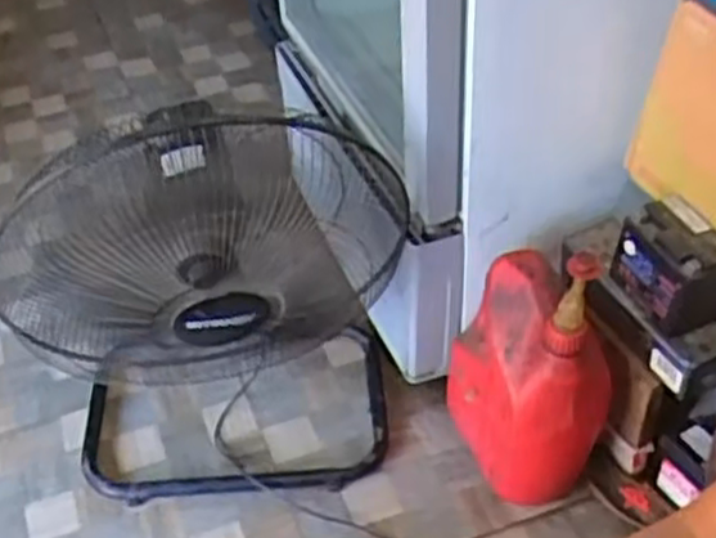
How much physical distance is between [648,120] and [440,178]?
0.781 ft

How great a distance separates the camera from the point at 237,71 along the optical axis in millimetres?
1929

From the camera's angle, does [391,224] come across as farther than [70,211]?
Yes

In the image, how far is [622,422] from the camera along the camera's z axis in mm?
1178

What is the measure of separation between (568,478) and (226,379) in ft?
1.545

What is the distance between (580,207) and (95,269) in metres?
0.626

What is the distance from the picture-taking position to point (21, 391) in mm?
1398

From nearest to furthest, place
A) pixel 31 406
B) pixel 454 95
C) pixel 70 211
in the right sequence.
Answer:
pixel 70 211, pixel 454 95, pixel 31 406

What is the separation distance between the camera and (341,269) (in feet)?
4.047

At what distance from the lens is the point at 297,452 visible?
4.273 feet

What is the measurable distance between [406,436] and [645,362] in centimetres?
36.8

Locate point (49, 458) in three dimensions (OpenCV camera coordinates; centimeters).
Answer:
(-43.5, 26.8, 130.4)

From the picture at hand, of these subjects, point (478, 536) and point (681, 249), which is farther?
point (478, 536)

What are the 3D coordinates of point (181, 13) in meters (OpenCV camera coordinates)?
(-0.388, -0.562, 2.047)

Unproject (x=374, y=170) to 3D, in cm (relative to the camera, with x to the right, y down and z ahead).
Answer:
(2.0, -11.8, 112.4)

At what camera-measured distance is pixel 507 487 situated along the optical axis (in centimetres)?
119.5

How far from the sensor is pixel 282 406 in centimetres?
136.1

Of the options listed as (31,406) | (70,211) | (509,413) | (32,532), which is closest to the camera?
(70,211)

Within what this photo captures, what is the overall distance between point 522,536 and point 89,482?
583mm

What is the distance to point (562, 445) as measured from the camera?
3.671ft

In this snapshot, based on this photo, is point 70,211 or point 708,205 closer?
point 70,211

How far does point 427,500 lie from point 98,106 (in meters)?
1.088

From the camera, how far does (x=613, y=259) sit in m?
1.111
